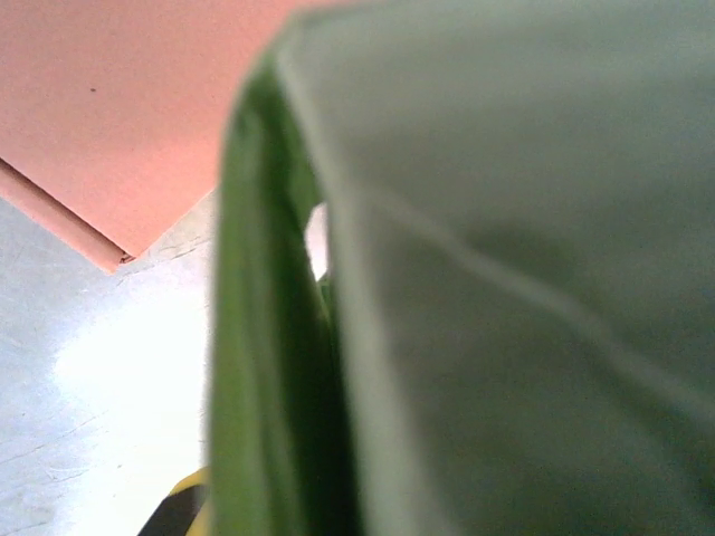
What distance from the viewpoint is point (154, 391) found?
0.196 m

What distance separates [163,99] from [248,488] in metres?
0.097

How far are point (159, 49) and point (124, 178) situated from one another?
0.112ft

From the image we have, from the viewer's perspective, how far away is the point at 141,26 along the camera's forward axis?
0.343 feet

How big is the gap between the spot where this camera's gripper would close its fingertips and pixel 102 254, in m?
0.087

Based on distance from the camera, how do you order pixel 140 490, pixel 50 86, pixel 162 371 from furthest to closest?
pixel 140 490 > pixel 162 371 > pixel 50 86

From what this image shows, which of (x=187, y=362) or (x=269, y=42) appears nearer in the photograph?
(x=269, y=42)

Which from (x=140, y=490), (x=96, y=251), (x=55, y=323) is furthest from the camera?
(x=140, y=490)

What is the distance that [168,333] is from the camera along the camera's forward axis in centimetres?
18.7

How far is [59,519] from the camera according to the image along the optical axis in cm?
20.1

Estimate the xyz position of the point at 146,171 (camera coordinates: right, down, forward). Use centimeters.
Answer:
(-5.6, -2.7, 11.9)

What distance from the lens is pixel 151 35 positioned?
0.349 feet

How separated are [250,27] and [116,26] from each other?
32mm

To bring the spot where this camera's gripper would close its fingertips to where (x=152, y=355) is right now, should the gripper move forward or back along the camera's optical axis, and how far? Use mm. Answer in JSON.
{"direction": "forward", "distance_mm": 95}

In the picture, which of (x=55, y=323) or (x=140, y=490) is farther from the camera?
(x=140, y=490)

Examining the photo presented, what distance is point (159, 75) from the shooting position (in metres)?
0.111

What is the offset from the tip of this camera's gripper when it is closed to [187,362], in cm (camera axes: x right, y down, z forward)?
(-7.5, 0.7, 10.5)

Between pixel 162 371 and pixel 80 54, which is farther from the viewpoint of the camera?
pixel 162 371

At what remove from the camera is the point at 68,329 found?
0.548 ft

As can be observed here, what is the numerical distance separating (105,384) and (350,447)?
0.498 ft

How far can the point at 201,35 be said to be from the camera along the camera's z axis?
11.1 centimetres

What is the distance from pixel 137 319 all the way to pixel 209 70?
10.9cm

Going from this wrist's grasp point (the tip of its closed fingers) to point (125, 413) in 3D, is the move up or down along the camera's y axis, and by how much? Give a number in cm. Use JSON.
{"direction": "down", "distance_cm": 2.9}

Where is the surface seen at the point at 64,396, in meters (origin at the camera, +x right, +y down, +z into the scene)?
(-0.117, 0.052, 0.178)

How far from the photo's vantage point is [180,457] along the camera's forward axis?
21.9cm

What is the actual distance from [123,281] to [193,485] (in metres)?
0.126

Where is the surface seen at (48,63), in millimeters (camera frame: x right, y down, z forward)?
(-69, -47, 100)
